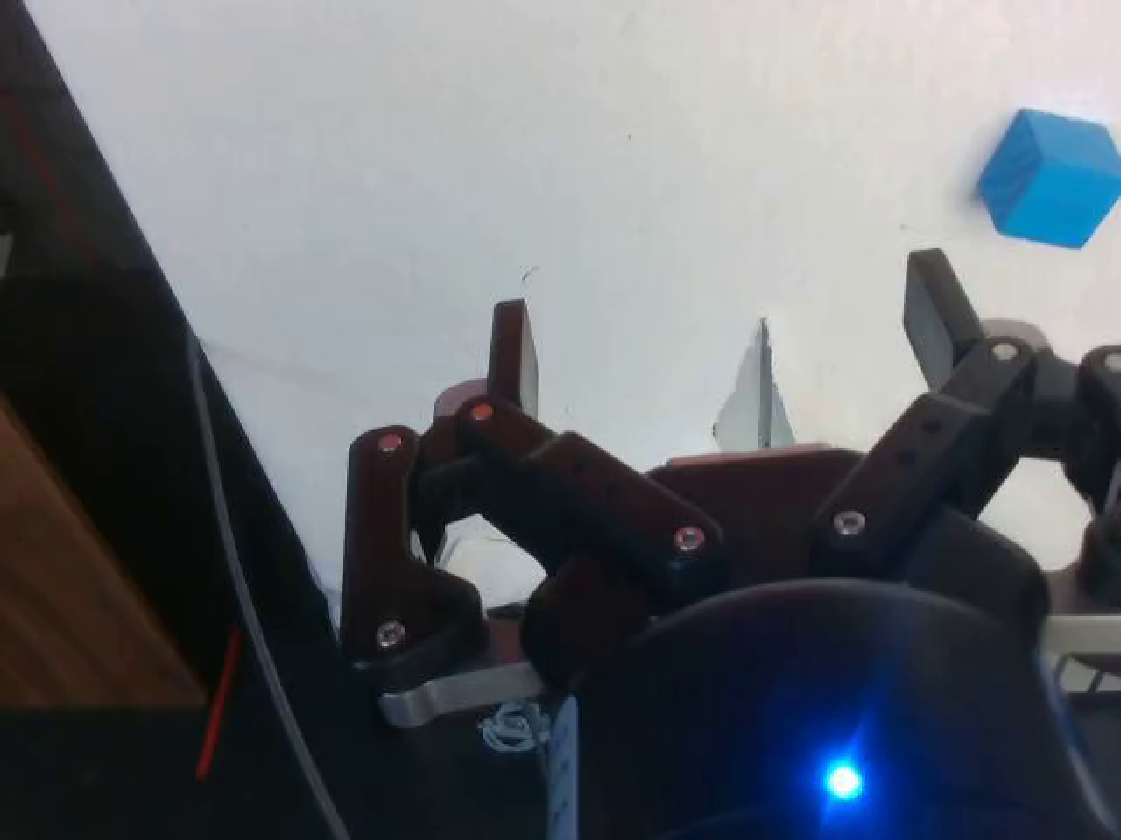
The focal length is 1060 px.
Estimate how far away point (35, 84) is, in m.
1.217
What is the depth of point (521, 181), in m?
0.615
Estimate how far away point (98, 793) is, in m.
1.162
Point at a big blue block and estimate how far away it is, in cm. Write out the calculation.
Location: (1048, 188)
Edges: (1039, 240), (1064, 118)
Size in pixels = √((1064 − 1039)² + (240 − 118)²) = 125 px
Physical size ≈ 6.5 cm
Distance = focal length × physical size ÷ size in pixels = 1060 × 6.5 ÷ 125 = 55.1 cm
